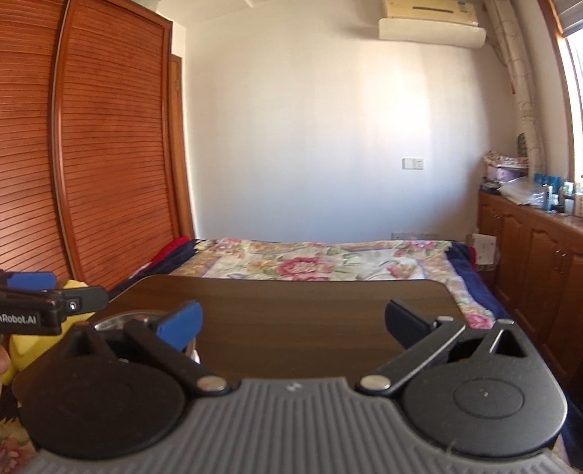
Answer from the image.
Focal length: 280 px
depth of the surface at x=330, y=303:
0.47 m
the surface at x=282, y=94 vs the surface at x=154, y=220 farther:
The surface at x=282, y=94
distance between the surface at x=470, y=265 and the surface at x=352, y=69:
1.71 m
distance camera to the surface at x=323, y=290:
0.52 m
viewer distance to the surface at x=352, y=69:
1.90 m
the surface at x=356, y=133 rearward offset from the surface at x=470, y=265:
0.88 m
spatial distance the surface at x=282, y=94 to the surface at x=356, y=133:
0.69 m
point-to-point distance the surface at x=154, y=220–the surface at x=323, y=290:
1.11 m
